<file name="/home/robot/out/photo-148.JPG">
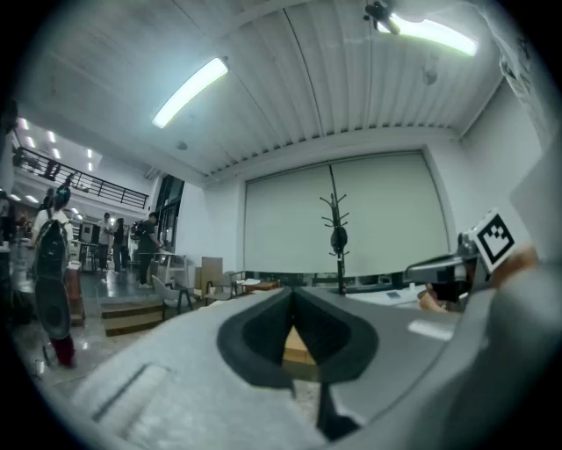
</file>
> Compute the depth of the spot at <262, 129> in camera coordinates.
Around 1.76 m
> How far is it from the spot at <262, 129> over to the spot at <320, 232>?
Around 1.80 m
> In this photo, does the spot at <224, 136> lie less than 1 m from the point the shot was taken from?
Nope
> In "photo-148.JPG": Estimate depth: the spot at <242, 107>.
Around 1.35 m
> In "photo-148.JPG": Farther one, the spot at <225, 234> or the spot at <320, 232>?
The spot at <225, 234>
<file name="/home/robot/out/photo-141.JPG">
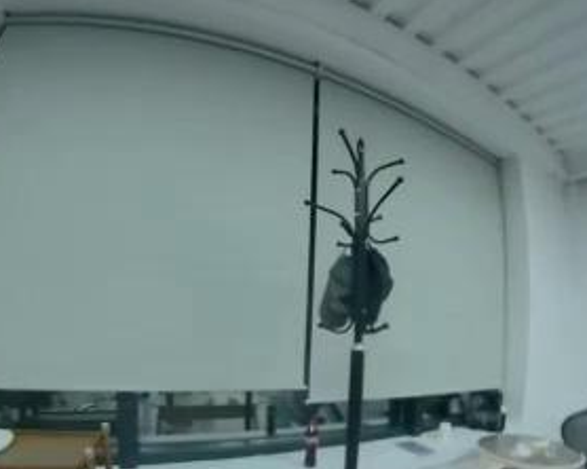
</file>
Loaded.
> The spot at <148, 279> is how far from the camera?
Around 1.23 m
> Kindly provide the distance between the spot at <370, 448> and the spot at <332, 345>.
Around 0.63 m
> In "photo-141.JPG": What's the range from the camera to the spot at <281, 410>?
Around 1.63 m
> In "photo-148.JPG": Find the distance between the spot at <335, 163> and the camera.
Around 2.07 m
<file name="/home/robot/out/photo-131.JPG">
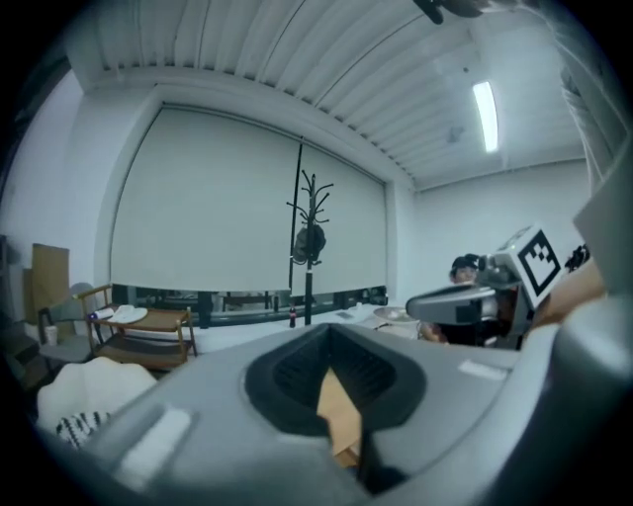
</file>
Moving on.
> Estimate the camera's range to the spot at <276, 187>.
Around 1.44 m
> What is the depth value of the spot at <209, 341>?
Around 0.89 m
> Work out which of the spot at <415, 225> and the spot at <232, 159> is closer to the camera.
The spot at <232, 159>
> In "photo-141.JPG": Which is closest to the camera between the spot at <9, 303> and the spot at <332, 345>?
The spot at <9, 303>
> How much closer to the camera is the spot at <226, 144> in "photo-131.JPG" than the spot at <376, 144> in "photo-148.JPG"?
0.52 m
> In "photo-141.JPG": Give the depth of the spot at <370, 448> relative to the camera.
Around 1.39 m
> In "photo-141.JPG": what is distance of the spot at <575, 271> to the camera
Around 2.46 m
